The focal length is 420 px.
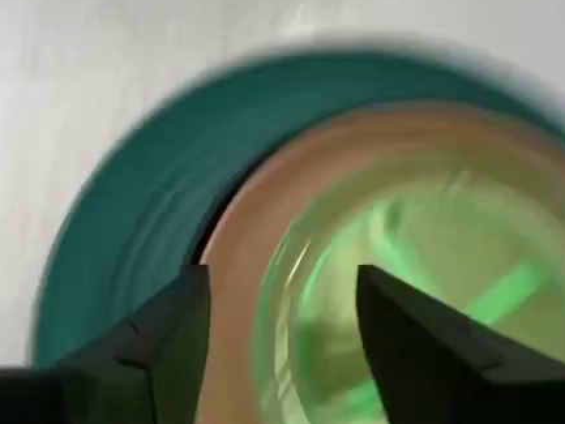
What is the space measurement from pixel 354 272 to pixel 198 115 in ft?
0.313

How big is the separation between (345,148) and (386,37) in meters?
0.097

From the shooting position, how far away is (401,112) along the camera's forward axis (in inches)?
7.46

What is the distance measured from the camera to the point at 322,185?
0.181 m

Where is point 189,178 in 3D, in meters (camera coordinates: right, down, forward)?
(-0.041, -0.015, 0.185)

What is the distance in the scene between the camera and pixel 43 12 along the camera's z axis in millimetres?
233

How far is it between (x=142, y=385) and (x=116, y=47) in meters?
0.225

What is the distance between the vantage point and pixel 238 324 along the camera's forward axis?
0.529 ft

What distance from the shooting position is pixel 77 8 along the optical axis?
0.235 metres

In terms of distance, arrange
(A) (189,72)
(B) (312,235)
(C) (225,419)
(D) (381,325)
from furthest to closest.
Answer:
(A) (189,72) > (B) (312,235) > (C) (225,419) > (D) (381,325)

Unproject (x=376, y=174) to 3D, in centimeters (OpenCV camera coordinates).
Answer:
(4.0, -1.6, 18.9)

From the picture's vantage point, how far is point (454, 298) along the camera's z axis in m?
0.183

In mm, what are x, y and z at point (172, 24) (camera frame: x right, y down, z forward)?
(-62, -106, 236)

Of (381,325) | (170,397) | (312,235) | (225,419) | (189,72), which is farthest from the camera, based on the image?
(189,72)

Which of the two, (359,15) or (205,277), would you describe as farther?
(359,15)

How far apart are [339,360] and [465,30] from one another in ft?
0.640

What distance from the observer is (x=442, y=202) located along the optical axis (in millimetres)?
193

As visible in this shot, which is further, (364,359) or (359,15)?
(359,15)

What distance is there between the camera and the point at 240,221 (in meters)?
0.168

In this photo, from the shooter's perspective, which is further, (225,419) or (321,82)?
(321,82)

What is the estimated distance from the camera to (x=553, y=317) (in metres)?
0.183

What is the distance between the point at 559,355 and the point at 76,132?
0.247 meters

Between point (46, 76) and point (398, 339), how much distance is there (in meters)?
0.229
